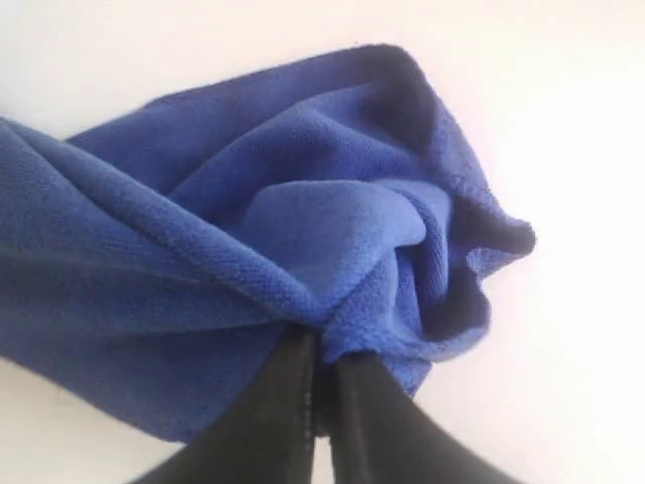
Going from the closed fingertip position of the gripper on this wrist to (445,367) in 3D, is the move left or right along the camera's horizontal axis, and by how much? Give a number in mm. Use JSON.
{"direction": "right", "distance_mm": 62}

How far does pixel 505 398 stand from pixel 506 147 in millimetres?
127

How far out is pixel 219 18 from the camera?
0.823ft

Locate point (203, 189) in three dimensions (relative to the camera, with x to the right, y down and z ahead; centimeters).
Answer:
(-5.1, -1.3, 21.3)

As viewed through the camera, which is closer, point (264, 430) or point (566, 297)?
point (264, 430)

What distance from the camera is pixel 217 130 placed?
0.771 feet

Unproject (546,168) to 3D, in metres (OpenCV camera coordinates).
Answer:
(0.118, -0.027, 0.263)

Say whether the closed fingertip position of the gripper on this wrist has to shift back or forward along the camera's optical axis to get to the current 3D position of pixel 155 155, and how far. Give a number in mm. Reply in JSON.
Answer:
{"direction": "forward", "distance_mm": 109}

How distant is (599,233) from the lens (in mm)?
262

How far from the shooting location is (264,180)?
0.711ft

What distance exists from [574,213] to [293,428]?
9.31 inches

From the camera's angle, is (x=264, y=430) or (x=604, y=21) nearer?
(x=264, y=430)

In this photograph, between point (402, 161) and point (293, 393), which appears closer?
point (293, 393)

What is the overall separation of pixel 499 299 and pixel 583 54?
0.140 meters

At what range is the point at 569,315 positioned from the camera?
25.6 centimetres

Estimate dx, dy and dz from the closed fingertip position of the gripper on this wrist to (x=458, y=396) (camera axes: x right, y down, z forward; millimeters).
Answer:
(68, 55, 127)

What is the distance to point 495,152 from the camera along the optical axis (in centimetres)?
26.0

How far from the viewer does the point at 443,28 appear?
0.864ft

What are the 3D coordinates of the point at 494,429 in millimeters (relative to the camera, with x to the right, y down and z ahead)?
(85, 103, 247)

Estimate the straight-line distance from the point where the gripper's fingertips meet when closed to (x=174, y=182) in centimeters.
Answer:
13.4

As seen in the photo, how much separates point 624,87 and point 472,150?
3.89 inches

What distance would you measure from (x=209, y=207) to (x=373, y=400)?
5.86 inches

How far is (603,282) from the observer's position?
0.853 ft

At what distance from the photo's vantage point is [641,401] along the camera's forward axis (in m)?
0.256

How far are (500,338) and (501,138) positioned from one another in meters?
0.103
